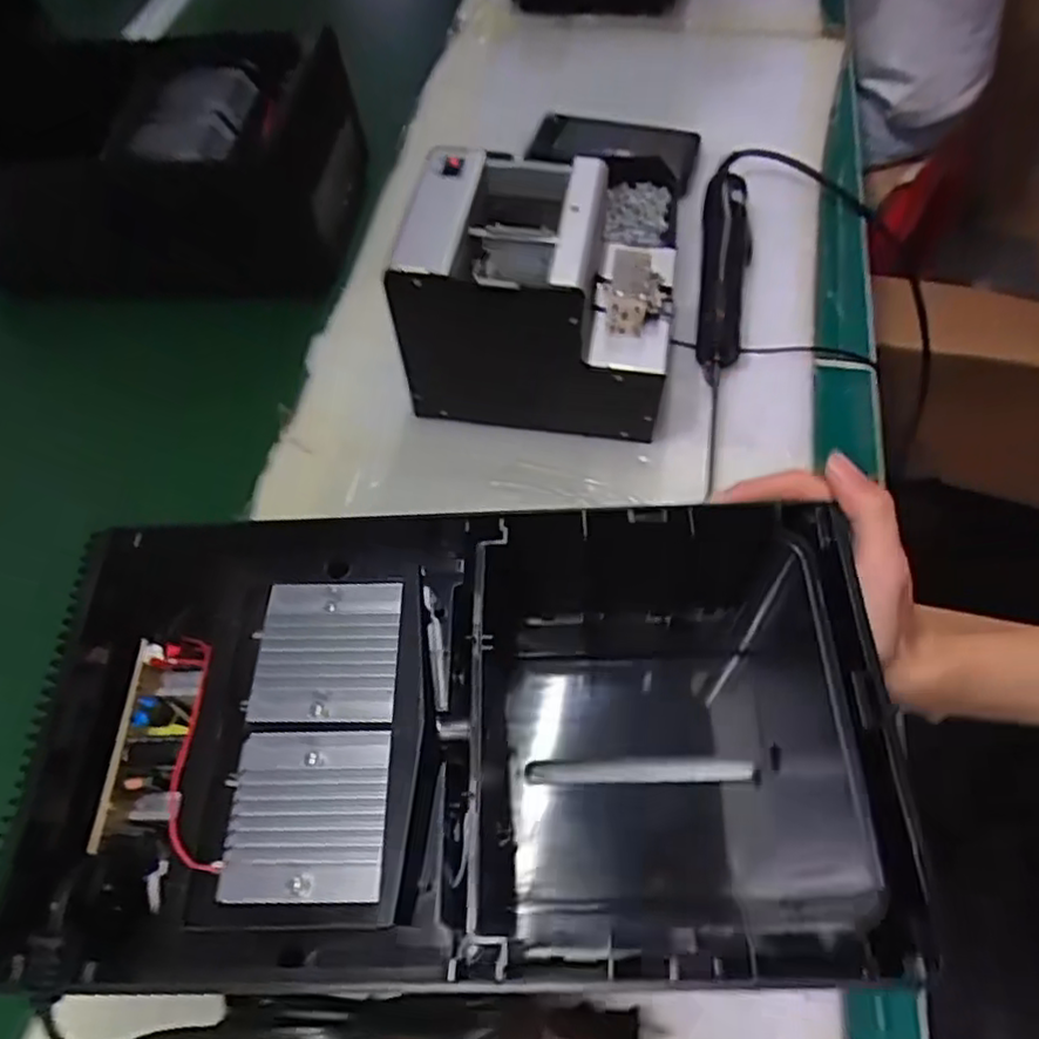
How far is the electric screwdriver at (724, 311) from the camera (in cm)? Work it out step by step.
Edges: (728, 164), (708, 497)
Physical size parallel to the image plane ≈ 25.7 cm
Size in the image = √((728 − 708)² + (497 − 164)²) = 334 px
Focal length ≈ 740 px
Distance from the camera = focal length × physical size / size in the image = 740 × 25.7 / 334 = 56.9 cm
